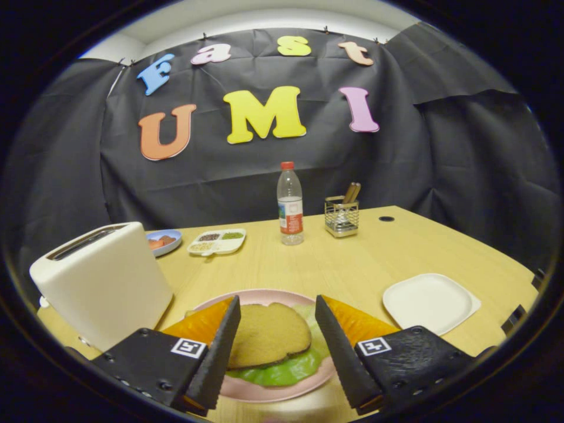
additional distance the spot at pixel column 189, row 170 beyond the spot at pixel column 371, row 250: 14.1 in
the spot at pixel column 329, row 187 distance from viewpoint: 33.9 in
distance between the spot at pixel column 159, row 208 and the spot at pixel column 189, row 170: 10.0 in
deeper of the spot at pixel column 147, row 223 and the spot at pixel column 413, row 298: the spot at pixel column 147, row 223
